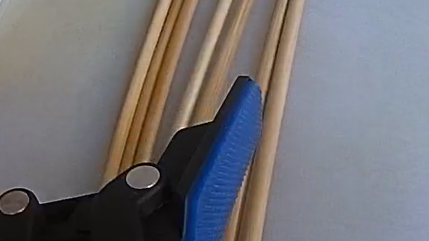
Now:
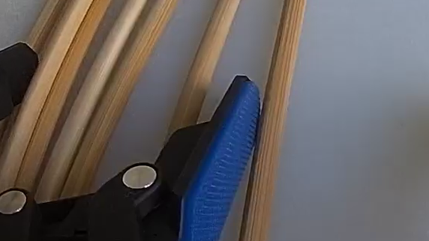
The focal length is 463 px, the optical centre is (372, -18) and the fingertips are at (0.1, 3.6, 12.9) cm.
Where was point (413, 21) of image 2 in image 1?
[410, 56]
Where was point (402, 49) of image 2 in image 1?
[400, 81]
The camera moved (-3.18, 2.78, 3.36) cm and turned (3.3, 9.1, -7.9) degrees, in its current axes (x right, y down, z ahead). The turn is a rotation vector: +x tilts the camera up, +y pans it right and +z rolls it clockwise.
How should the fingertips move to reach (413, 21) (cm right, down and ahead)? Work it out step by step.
Same point in image 1: (410, 56)
Lens distortion: small
With the camera's turn undone = (410, 56) rotated by (-3.3, -9.1, 7.9) degrees = (324, 83)
Shift in x = 324 - 413 = -89 px
Pixels from centre = 324 - 372 = -48 px
Depth = (focal length * move right - pixels from centre * move ahead) / shift = (463 * (-3.18) - (-48) * 3.36) / (-89) = (-1472.34 - (-161.28)) / (-89) = -1311.06 / (-89) = 14.7 cm
Right of the camera = (x - centre x) * depth / focal length = (413 - 372) * 14.7 / 463 = 1.3 cm
Down from the camera = (y - centre y) * depth / focal length = (21 - (-18)) * 14.7 / 463 = 1.2 cm
From the fingertips = (right, down, depth) - fingertips = (1.3, 1.2, 14.7) - (0.1, 3.6, 12.9) = (1.2, -2.4, 1.8) cm
Is that point where the fingertips would close? no
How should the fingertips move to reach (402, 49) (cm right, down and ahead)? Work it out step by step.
Same point in image 1: (400, 81)
Lens distortion: small
With the camera's turn undone = (400, 81) rotated by (-3.3, -9.1, 7.9) degrees = (310, 108)
Shift in x = 310 - 402 = -92 px
Pixels from centre = 310 - 372 = -62 px
Depth = (focal length * move right - pixels from centre * move ahead) / shift = (463 * (-3.18) - (-62) * 3.36) / (-92) = (-1472.34 - (-208.32)) / (-92) = -1264.02 / (-92) = 13.7 cm
Right of the camera = (x - centre x) * depth / focal length = (402 - 372) * 13.7 / 463 = 0.9 cm
Down from the camera = (y - centre y) * depth / focal length = (49 - (-18)) * 13.7 / 463 = 2.0 cm
From the fingertips = (right, down, depth) - fingertips = (0.9, 2.0, 13.7) - (0.1, 3.6, 12.9) = (0.8, -1.6, 0.8) cm
Is that point where the fingertips would close? maybe
